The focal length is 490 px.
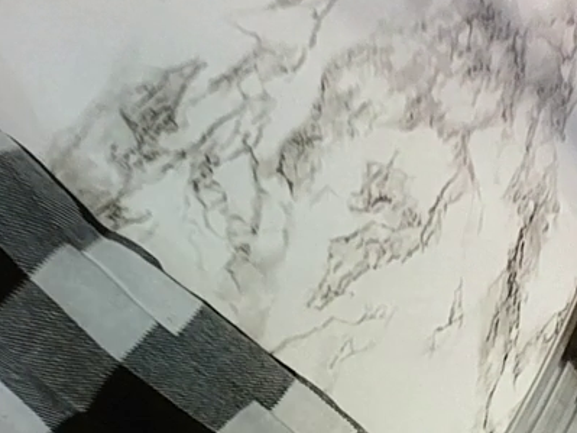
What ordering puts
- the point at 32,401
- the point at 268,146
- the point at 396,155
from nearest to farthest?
the point at 32,401, the point at 268,146, the point at 396,155

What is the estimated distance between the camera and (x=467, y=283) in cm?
20.6

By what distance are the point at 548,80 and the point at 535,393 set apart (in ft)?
0.581

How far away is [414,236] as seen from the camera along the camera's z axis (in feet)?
0.654

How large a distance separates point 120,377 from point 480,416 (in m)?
0.157

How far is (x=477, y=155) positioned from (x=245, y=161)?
0.381 feet

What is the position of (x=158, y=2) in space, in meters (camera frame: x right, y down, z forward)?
(-0.051, -0.085, 0.175)

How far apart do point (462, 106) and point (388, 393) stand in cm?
13.7

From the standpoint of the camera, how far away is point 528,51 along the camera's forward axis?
0.839 feet

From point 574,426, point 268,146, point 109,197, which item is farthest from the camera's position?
point 574,426

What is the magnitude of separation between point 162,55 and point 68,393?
12.3 cm

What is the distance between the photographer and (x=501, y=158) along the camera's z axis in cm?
22.8

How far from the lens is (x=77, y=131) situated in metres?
0.156

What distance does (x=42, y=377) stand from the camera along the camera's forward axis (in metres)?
0.130

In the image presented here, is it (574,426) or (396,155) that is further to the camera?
(574,426)

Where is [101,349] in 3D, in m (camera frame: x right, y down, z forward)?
(-0.057, 0.041, 0.138)

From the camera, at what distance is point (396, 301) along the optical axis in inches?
7.51

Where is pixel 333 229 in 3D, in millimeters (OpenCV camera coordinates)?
(17, 5, 186)

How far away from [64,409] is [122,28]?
136 millimetres

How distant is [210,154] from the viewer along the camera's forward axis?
0.173 metres

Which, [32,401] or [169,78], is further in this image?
[169,78]

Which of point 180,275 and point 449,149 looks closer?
point 180,275

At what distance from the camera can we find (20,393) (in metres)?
0.128
